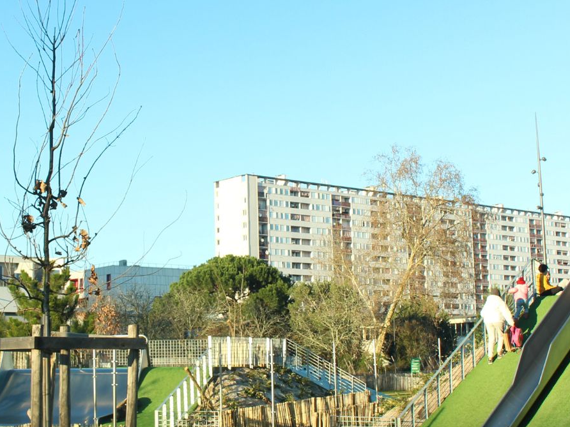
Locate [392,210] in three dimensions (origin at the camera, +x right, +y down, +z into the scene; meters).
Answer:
(5.80, -0.19, 49.88)

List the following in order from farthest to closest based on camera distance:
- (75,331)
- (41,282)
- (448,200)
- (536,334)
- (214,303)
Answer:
(214,303) > (448,200) > (75,331) > (536,334) > (41,282)

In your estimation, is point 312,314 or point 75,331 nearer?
point 75,331

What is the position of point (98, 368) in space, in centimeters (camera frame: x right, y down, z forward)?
(-532, 441, 2572)

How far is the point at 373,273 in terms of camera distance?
180 ft

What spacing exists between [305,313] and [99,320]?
13.5m

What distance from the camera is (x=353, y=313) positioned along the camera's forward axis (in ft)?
161

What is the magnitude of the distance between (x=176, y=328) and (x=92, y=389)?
3754 cm

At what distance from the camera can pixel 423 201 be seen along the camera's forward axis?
49.1m

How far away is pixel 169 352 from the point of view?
34.2 m

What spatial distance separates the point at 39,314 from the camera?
2995 centimetres

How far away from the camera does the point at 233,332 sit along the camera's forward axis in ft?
171

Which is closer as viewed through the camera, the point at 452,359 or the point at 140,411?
the point at 452,359

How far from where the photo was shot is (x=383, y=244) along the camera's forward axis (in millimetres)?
51681

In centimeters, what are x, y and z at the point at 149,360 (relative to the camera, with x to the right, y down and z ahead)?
(-499, 543, 3343)

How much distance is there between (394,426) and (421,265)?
108 ft

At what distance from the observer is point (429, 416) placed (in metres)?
19.1

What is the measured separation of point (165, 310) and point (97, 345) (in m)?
54.4

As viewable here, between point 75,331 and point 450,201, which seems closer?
point 75,331

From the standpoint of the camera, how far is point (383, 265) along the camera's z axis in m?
54.6

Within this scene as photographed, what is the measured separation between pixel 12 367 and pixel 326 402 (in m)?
14.6

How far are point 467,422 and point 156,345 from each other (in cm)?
1850

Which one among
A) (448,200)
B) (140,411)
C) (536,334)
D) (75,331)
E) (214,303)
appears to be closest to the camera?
(536,334)
